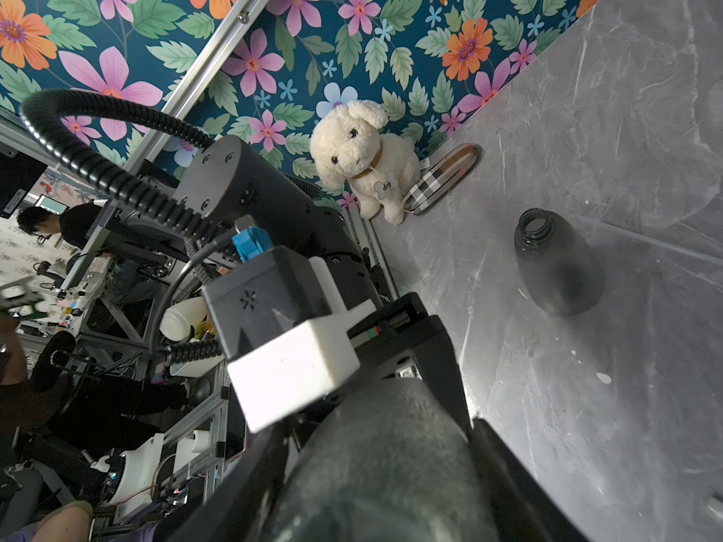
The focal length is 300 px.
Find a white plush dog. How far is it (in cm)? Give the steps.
Location: (370, 159)
Opposite edges: (328, 114), (403, 209)
Size in pixels = √((403 - 328)² + (209 - 114)²) = 121 px
Physical size ≈ 21.2 cm
Distance from the camera = focal length · physical size / size in pixels = 300 · 21.2 / 121 = 52.6 cm
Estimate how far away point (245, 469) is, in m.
0.075
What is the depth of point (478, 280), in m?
0.467
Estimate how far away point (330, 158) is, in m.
0.526
